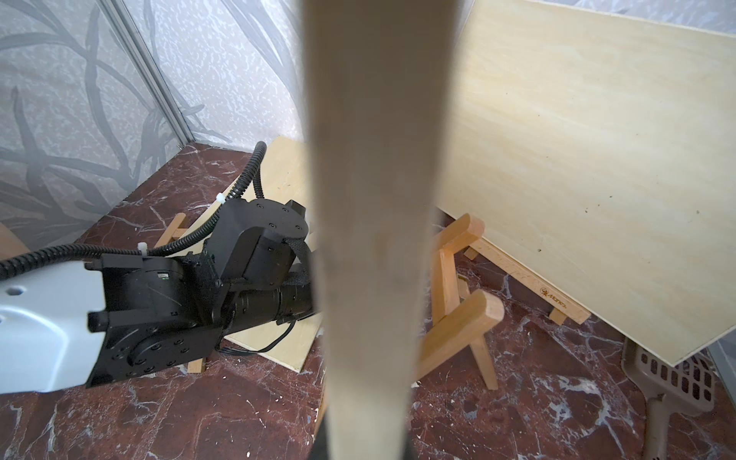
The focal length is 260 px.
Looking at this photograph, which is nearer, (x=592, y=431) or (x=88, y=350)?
(x=88, y=350)

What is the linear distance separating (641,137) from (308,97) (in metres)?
0.43

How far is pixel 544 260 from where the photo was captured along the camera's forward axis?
0.39 meters

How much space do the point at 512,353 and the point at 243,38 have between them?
725 mm

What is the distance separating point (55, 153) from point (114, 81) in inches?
7.55

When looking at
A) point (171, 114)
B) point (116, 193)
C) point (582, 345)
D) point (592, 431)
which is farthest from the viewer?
point (171, 114)

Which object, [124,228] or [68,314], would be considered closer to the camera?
[68,314]

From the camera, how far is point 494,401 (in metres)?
0.35

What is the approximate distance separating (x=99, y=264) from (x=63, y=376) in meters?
0.07

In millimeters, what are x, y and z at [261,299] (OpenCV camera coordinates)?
(-95, 61, 251)

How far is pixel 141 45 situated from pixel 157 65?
0.04 meters

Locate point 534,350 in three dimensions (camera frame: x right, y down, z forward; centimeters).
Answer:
(26.1, 16.6, 38.5)

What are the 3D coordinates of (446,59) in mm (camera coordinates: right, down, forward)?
(22, -41, 66)

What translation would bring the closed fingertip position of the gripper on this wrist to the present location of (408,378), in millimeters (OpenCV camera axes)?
(12, -16, -30)

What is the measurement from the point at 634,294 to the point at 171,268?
52.8cm

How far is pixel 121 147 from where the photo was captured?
24.70 inches

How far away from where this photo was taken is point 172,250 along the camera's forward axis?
0.755ft

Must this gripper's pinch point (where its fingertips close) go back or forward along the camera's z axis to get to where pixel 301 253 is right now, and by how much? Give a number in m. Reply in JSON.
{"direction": "forward", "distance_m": 0.129}

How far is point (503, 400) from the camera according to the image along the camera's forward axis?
1.145ft

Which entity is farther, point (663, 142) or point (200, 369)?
point (200, 369)

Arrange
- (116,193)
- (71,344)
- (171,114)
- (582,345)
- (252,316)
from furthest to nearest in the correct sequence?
(171,114), (116,193), (582,345), (252,316), (71,344)

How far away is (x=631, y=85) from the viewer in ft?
1.01

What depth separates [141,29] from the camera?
57.3 centimetres

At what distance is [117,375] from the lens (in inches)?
6.82

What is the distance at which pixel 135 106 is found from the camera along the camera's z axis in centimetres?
63.7

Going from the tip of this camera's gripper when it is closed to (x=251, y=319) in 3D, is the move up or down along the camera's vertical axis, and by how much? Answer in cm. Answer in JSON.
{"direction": "down", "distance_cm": 2.7}

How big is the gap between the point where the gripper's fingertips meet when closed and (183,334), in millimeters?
163
